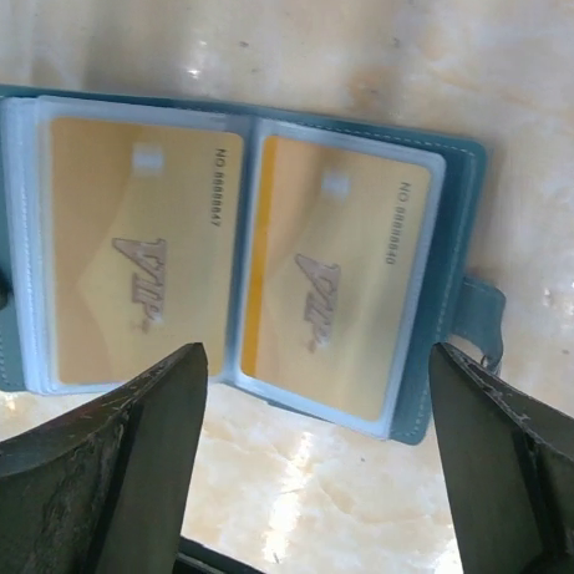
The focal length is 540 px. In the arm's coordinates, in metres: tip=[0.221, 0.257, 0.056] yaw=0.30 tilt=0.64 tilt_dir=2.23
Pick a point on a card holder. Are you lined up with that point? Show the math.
Card holder: at (289, 349)
Spot straight below the gripper: (338, 322)
Gap right in the picture: about -0.017 m
Gap up in the picture: about -0.012 m
Picture right, in the arm's axes = (cos(yaw), sin(yaw)) = (cos(0.30), sin(0.30)) = (0.955, 0.296)
Picture up, in the arm's axes = (-sin(yaw), cos(yaw)) = (-0.296, 0.955)
Move = gap right * picture right + gap up * picture up = -0.017 * (0.955, 0.296) + (-0.012) * (-0.296, 0.955) = (-0.013, -0.016) m
New position = tip + move = (0.221, 0.257) + (-0.013, -0.016) = (0.208, 0.241) m
Distance to move = sqrt((-0.013)^2 + (-0.016)^2) = 0.021 m
Lined up (within 0.02 m)? 0.021 >= 0.02, so no
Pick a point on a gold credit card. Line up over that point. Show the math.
Gold credit card: at (142, 194)
Spot straight below the gripper: (338, 322)
Gap right in the picture: about -0.055 m
Gap up in the picture: about 0.041 m
Picture right, in the arm's axes = (cos(yaw), sin(yaw)) = (cos(0.30), sin(0.30)) = (0.955, 0.296)
Picture up, in the arm's axes = (-sin(yaw), cos(yaw)) = (-0.296, 0.955)
Move = gap right * picture right + gap up * picture up = -0.055 * (0.955, 0.296) + 0.041 * (-0.296, 0.955) = (-0.065, 0.023) m
New position = tip + move = (0.221, 0.257) + (-0.065, 0.023) = (0.156, 0.280) m
Distance to move = sqrt((-0.065)^2 + 0.023^2) = 0.069 m
Lined up to begin with (within 0.02 m)? 0.069 >= 0.02, so no
